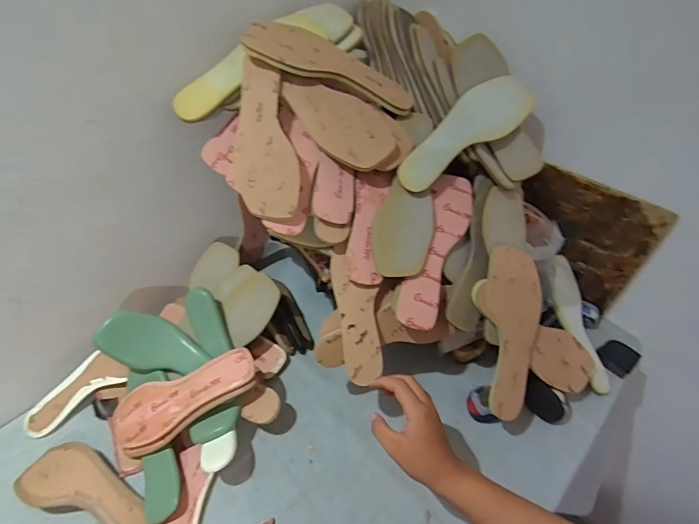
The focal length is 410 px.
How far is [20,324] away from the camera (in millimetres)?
600

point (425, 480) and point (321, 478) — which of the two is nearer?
point (425, 480)

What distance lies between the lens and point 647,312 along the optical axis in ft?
2.58

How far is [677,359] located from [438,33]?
744 millimetres

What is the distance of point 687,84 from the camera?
0.47m

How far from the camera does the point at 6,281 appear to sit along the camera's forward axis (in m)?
0.56

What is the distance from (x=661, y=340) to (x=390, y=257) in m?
0.61

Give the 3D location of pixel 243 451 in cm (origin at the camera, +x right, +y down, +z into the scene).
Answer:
(-16.2, 29.0, 62.2)

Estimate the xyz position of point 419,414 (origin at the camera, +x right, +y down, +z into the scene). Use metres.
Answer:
(0.077, 0.168, 0.446)

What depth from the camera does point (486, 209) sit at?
0.61 meters

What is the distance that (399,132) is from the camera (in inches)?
22.85

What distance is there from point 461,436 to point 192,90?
65.2cm

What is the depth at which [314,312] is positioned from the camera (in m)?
0.81

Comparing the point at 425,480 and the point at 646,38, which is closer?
the point at 425,480

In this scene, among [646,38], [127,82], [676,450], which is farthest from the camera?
[676,450]

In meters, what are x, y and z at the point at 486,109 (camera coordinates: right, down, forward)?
(0.198, -0.221, 0.588)

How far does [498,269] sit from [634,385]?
0.49 metres

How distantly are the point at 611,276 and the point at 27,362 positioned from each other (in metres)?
0.97

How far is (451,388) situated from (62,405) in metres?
0.64

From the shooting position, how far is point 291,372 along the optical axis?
2.345 feet

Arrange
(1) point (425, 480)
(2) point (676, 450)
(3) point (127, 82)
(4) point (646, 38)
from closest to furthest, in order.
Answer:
(1) point (425, 480) < (4) point (646, 38) < (3) point (127, 82) < (2) point (676, 450)

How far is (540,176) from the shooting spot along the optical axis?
70.7 centimetres

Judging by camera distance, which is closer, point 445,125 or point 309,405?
point 445,125
